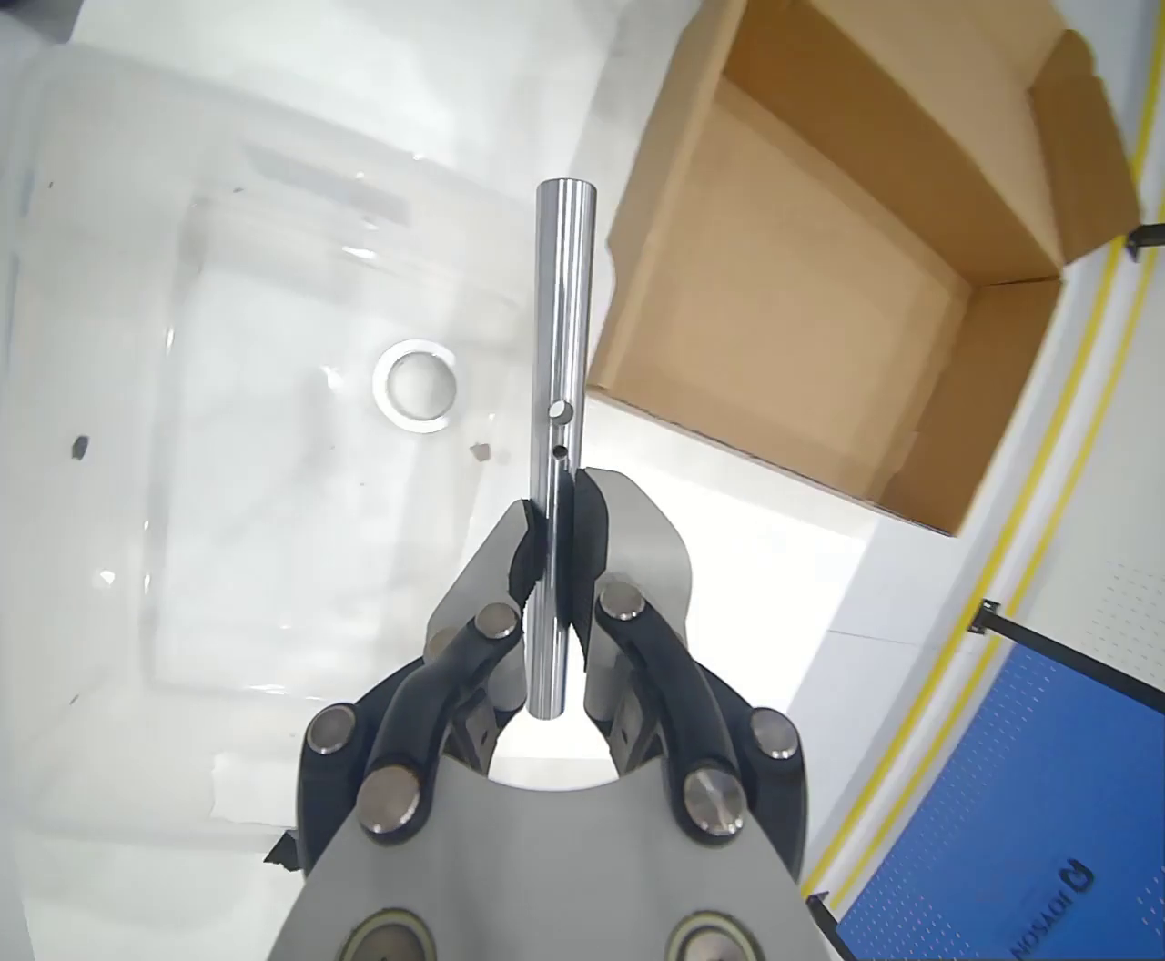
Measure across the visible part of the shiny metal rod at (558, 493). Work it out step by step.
True span ≈ 14.9 cm
Edge pixels: (553, 719), (566, 179)
Span in the image = √((566 − 553)² + (719 − 179)²) = 540 px
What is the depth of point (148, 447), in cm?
22.0
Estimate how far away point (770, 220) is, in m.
0.281
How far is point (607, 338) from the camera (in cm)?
21.4
